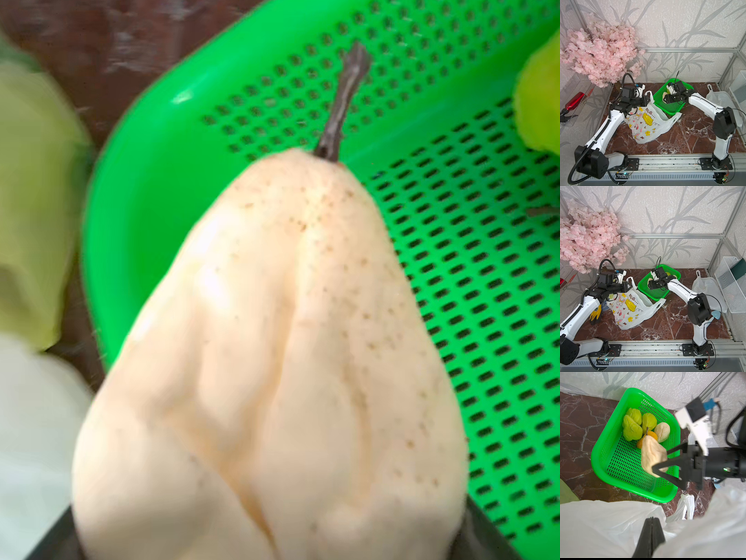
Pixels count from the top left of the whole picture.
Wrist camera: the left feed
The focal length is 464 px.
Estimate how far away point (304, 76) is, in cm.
19.5
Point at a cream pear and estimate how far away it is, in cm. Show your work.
Location: (268, 382)
Endpoints: (87, 416), (425, 328)
Span in the image = sqrt((425 - 87)**2 + (416 - 328)**2) = 349 px
Physical span ~ 5.7 cm
Depth = focal length * physical span / span in the image = 464 * 5.7 / 349 = 7.6 cm
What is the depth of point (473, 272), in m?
0.224
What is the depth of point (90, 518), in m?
0.069
